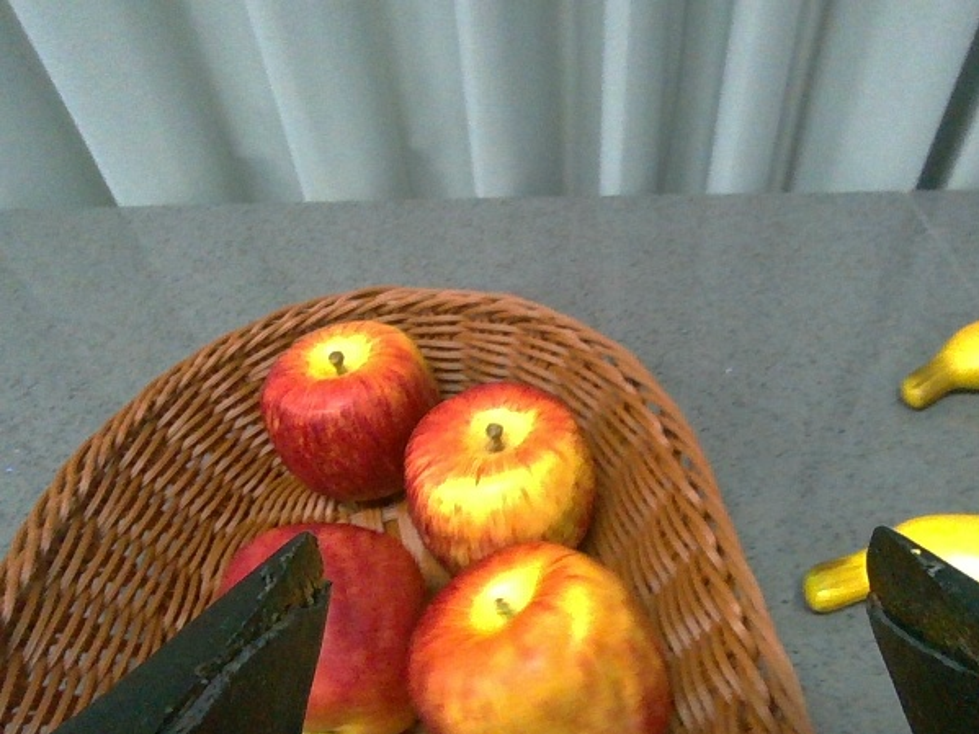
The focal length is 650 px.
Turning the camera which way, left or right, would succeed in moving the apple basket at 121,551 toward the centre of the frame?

left

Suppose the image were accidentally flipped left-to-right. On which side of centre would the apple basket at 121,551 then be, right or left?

right

